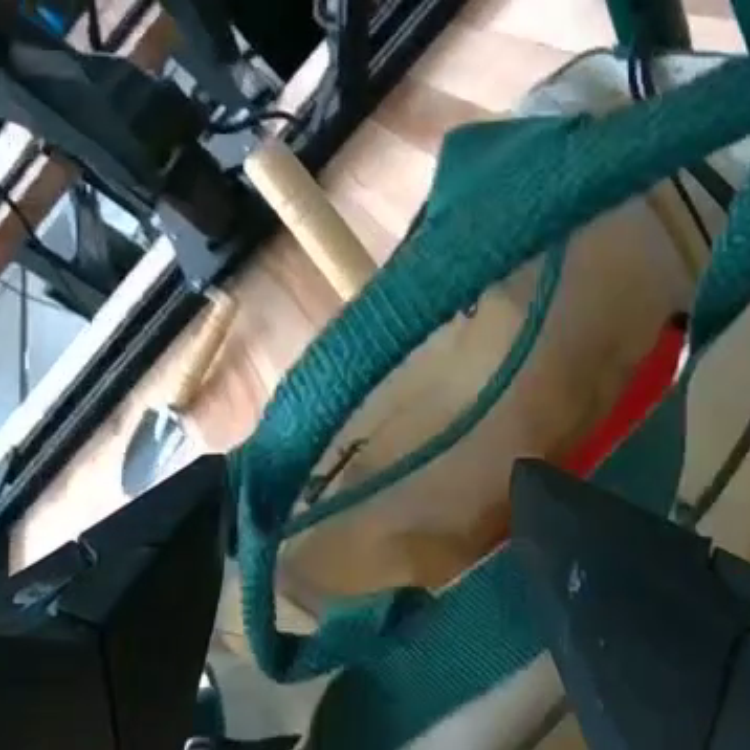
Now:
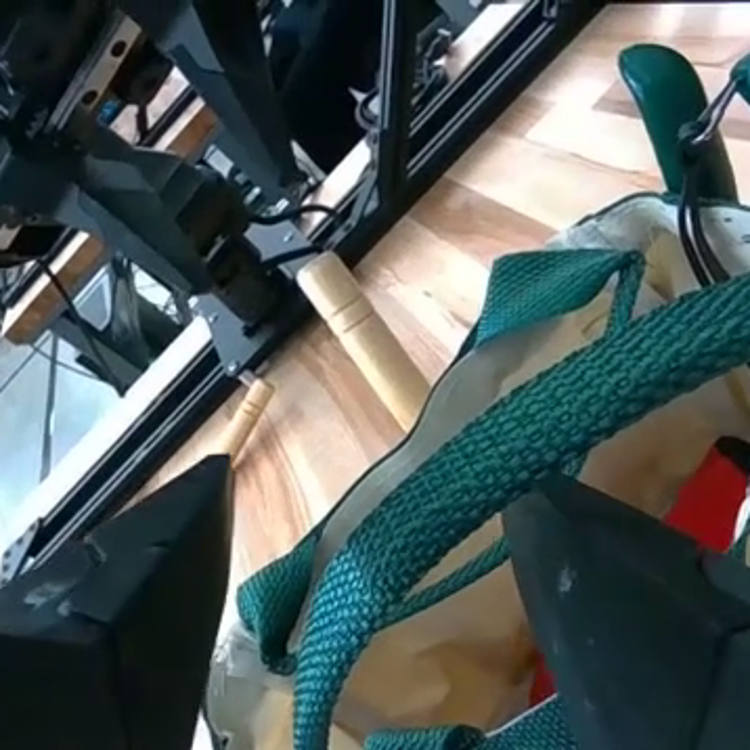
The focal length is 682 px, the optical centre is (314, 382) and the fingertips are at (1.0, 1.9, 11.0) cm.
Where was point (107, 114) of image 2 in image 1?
[55, 24]
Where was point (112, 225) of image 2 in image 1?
[45, 115]
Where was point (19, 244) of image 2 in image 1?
out of view
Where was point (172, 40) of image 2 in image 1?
out of view
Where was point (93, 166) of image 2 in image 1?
[20, 52]
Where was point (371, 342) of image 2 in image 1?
[325, 232]
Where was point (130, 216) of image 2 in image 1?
[63, 104]
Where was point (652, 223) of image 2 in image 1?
[606, 86]
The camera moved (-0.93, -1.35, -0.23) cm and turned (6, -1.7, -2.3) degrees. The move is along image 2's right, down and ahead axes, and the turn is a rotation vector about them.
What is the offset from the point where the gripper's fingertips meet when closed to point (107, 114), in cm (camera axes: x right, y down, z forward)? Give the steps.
In image 1: (55, 24)
Lens distortion: small
Corrected for the turn = (55, 24) rotated by (-6, 1.7, 2.3) degrees = (102, 105)
Parallax in y = 105 − 114 = -9 px, too small to triangulate
Depth by eye ≈ 24.8 cm
Right of the camera ≈ -7.6 cm
Down from the camera ≈ -9.9 cm
From the fingertips = (right, down, depth) − fingertips = (-7.6, -9.9, 24.8) − (1.0, 1.9, 11.0) = (-8.6, -11.8, 13.8) cm
Between the fingers? no
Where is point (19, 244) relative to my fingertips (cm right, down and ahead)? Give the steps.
In image 1: out of view, so can't triangulate
Depth by eye ≈ 26.4 cm
Right of the camera = (x − centre x) × depth ÷ focal length = (19 − 314) × 26.4 ÷ 682 = -11.4 cm
Down from the camera = (y − centre y) × depth ÷ focal length = (244 − 382) × 26.4 ÷ 682 = -5.3 cm
From the fingertips = (right, down, depth) − fingertips = (-11.4, -5.3, 26.4) − (1.0, 1.9, 11.0) = (-12.4, -7.2, 15.4) cm
Between the fingers? no
